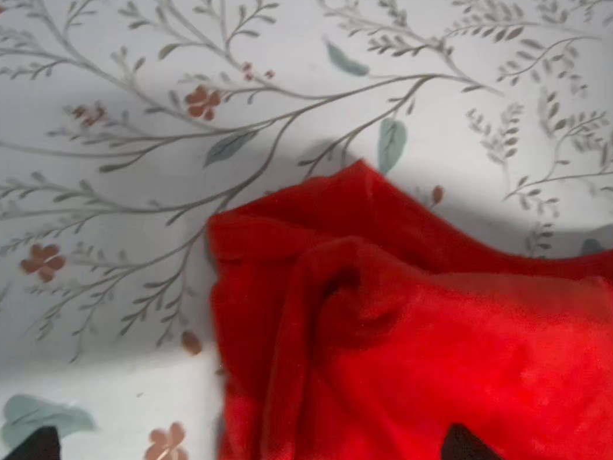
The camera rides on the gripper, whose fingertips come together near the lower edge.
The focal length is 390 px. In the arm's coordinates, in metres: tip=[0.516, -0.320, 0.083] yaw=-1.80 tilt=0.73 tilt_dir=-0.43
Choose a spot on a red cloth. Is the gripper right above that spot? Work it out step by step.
Red cloth: at (606, 364)
Where the gripper would land: (217, 408)
Offset right in the picture ≈ 0.129 m
Offset up in the picture ≈ 0.016 m
Picture right, in the arm's axes = (cos(yaw), sin(yaw)) = (cos(-1.80), sin(-1.80)) = (-0.227, -0.974)
Picture up, in the arm's axes = (-sin(yaw), cos(yaw)) = (0.974, -0.227)
Move = offset right × picture right + offset up × picture up = 0.129 × (-0.227, -0.974) + 0.016 × (0.974, -0.227) = (-0.014, -0.129) m
Goal = tip + move = (0.516, -0.320) + (-0.014, -0.129) = (0.502, -0.449) m
Distance to move = √((-0.014)² + (-0.129)²) = 0.130 m
Lined up (within 0.02 m)? 0.130 ≥ 0.02, so no
